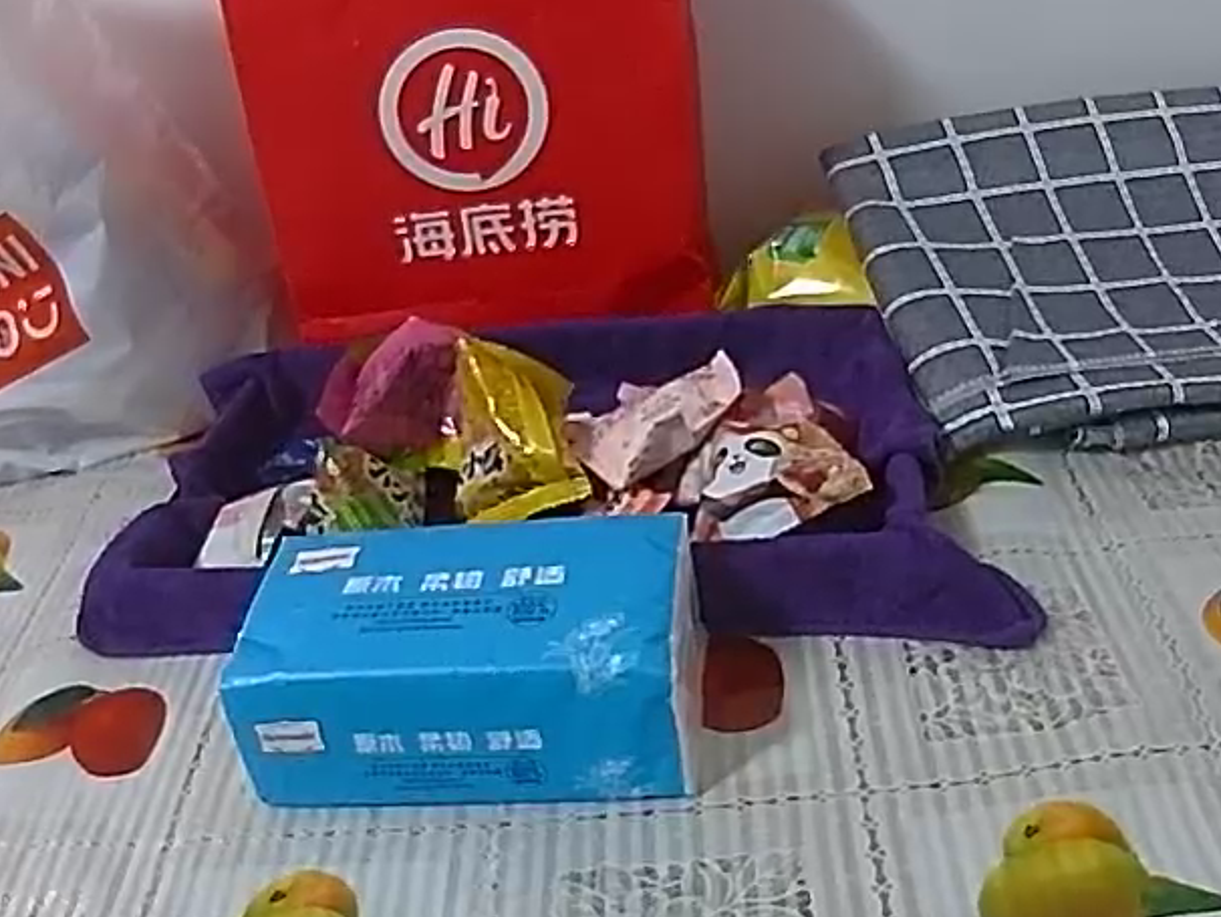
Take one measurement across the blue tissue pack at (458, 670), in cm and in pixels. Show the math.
True size ≈ 9.7 cm
Edges: (453, 526), (463, 804)
Size in pixels = √((463 - 453)² + (804 - 526)²) = 278 px
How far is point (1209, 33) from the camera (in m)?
0.670
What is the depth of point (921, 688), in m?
0.442
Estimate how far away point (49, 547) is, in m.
0.553
